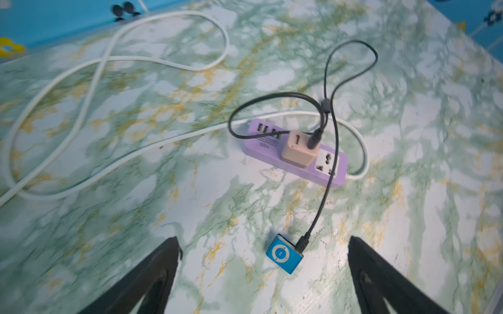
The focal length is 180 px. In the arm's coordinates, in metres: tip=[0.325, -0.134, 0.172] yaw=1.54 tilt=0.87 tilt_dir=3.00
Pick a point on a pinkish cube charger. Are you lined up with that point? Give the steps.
Pinkish cube charger: pixel (299, 148)
Where the gripper would land if it went straight down: (245, 233)
Gap right in the image ≈ 0.062 m
Gap up in the image ≈ 0.094 m
Image right, in the arm's axes = (cos(yaw), sin(yaw)) = (cos(1.54), sin(1.54)) = (0.031, 1.000)
Image up, in the arm's axes = (-sin(yaw), cos(yaw)) = (-1.000, 0.031)
Move = gap right × image right + gap up × image up = 0.062 × (0.031, 1.000) + 0.094 × (-1.000, 0.031) = (-0.092, 0.065) m
New position = tip + move = (0.325, -0.134) + (-0.092, 0.065) = (0.233, -0.069) m
Distance to move = √((-0.092)² + 0.065²) = 0.113 m
Lined up (within 0.02 m)? 0.113 ≥ 0.02, so no
